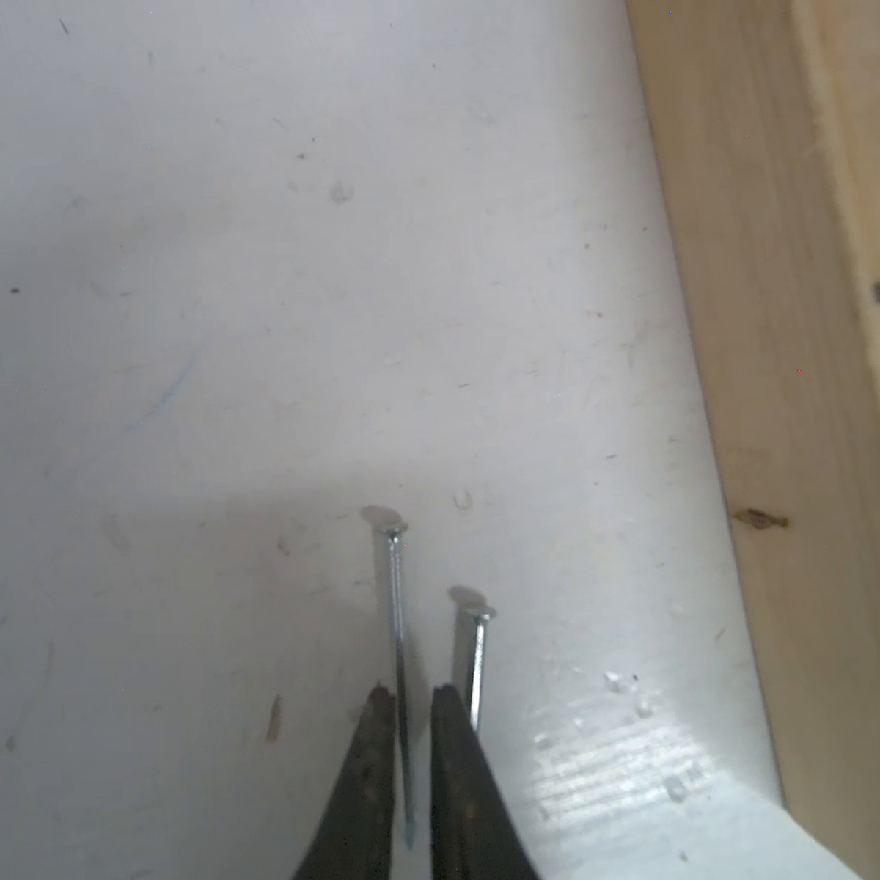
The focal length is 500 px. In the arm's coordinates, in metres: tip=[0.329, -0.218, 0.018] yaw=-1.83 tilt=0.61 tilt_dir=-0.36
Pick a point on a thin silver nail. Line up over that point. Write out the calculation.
Thin silver nail: pixel (395, 609)
Going straight down, the gripper lands at: (408, 695)
Error right in the image ≈ -0.002 m
Error up in the image ≈ 0.016 m
Image right, in the arm's axes = (cos(yaw), sin(yaw)) = (cos(-1.83), sin(-1.83)) = (-0.256, -0.967)
Image up, in the arm's axes = (-sin(yaw), cos(yaw)) = (0.967, -0.256)
Move = error right · image right + error up · image up = -0.002 · (-0.256, -0.967) + 0.016 · (0.967, -0.256) = (0.016, -0.002) m
Target = tip + move = (0.329, -0.218) + (0.016, -0.002) = (0.345, -0.220) m
Distance to move = √(0.016² + (-0.002)²) = 0.016 m
Lined up before the move (within 0.02 m)? 0.016 < 0.02, so yes
